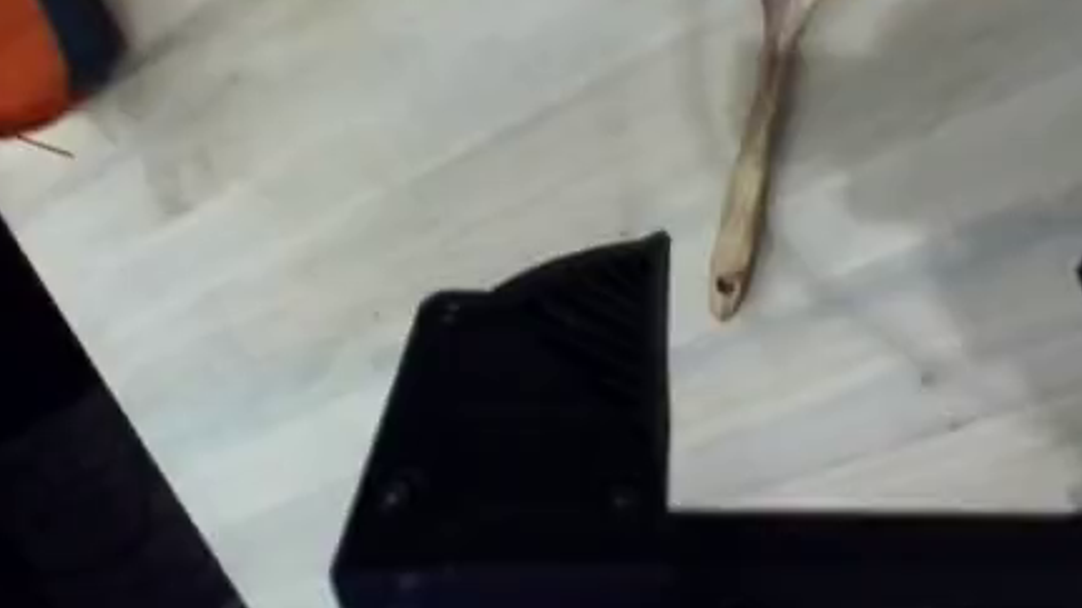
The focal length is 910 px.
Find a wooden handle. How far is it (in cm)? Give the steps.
Pixel: (749, 177)
Opposite edges: (721, 320), (779, 47)
Span in the image = sqrt((779 - 721)^2 + (320 - 47)^2) = 279 px
Physical span ≈ 13.3 cm
Distance from the camera = focal length * physical span / span in the image = 910 * 13.3 / 279 = 43.4 cm
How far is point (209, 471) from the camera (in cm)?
58.7
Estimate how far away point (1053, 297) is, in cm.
40.8
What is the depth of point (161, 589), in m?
2.088
